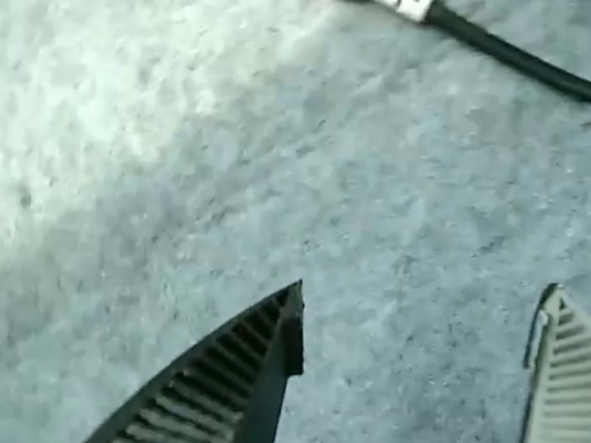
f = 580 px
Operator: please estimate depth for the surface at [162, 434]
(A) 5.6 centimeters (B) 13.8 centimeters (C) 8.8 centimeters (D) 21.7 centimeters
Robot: C
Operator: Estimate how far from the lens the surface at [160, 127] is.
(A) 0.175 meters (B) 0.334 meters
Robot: A
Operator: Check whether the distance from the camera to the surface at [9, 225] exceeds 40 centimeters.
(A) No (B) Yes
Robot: A
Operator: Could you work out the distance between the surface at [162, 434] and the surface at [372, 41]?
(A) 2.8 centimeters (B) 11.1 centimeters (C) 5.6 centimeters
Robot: B
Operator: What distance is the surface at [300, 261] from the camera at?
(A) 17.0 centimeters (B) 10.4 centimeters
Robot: A
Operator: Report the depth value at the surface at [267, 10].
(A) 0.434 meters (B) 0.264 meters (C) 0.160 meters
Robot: C
